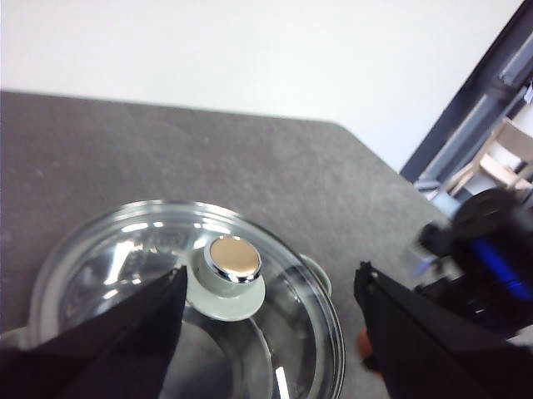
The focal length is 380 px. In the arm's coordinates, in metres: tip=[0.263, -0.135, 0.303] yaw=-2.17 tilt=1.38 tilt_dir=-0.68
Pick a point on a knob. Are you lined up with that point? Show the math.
Knob: at (233, 259)
Where the gripper would land if lowered straight down: below the image
Error right in the image ≈ 0.007 m
Error up in the image ≈ 0.112 m
Image right, in the arm's axes = (cos(yaw), sin(yaw)) = (cos(-2.17), sin(-2.17)) = (-0.564, -0.826)
Image up, in the arm's axes = (-sin(yaw), cos(yaw)) = (0.826, -0.564)
Move = error right × image right + error up × image up = 0.007 × (-0.564, -0.826) + 0.112 × (0.826, -0.564) = (0.089, -0.069) m
New position = tip + move = (0.263, -0.135) + (0.089, -0.069) = (0.352, -0.204) m
Length of the move = √(0.089² + (-0.069)²) = 0.113 m
Lined up (within 0.02 m)? 0.113 ≥ 0.02, so no
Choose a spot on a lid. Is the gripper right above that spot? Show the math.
Lid: at (148, 258)
Where the gripper would land if lowered straight down: below the image
Error right in the image ≈ -0.054 m
Error up in the image ≈ 0.177 m
Image right, in the arm's axes = (cos(yaw), sin(yaw)) = (cos(-2.17), sin(-2.17)) = (-0.564, -0.826)
Image up, in the arm's axes = (-sin(yaw), cos(yaw)) = (0.826, -0.564)
Move = error right × image right + error up × image up = -0.054 × (-0.564, -0.826) + 0.177 × (0.826, -0.564) = (0.177, -0.055) m
New position = tip + move = (0.263, -0.135) + (0.177, -0.055) = (0.440, -0.190) m
Length of the move = √(0.177² + (-0.055)²) = 0.185 m
Lined up (within 0.02 m)? 0.185 ≥ 0.02, so no
